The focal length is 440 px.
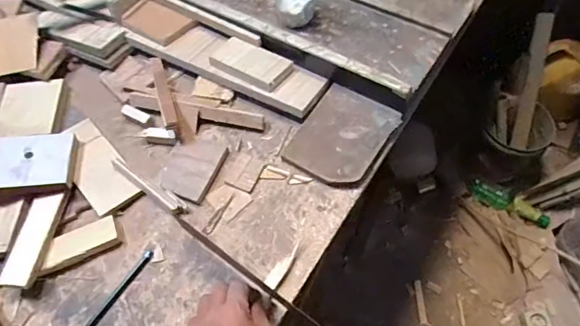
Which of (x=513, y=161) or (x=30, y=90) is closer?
(x=30, y=90)

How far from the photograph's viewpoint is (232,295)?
44.4cm

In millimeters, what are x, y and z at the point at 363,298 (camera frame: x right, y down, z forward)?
(199, 368, 1179)

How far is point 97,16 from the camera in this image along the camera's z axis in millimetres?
696

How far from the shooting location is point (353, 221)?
126.0cm

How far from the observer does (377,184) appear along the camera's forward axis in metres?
1.292

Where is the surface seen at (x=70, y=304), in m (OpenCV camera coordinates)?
(-0.257, 0.165, 0.510)

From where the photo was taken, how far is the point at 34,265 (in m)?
0.508

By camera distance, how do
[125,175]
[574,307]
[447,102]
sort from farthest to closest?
1. [447,102]
2. [574,307]
3. [125,175]

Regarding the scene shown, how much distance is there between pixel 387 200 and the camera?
1.280m

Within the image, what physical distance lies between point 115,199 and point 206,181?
0.385 ft

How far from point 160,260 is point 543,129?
1095 millimetres

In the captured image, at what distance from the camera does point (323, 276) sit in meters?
1.214

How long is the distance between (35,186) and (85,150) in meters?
0.077

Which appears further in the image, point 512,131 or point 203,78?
point 512,131

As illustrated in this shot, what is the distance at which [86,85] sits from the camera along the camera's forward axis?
65.9 cm

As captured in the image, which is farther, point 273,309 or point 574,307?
point 574,307

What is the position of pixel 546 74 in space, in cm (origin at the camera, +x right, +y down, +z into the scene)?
(70.5, -24.4, 119.8)

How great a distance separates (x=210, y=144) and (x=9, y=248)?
0.273 meters

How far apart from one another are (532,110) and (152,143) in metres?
1.038

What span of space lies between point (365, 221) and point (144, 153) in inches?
31.72

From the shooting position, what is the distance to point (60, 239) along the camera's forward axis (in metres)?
0.535

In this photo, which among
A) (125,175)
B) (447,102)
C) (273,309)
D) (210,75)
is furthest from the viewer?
(447,102)
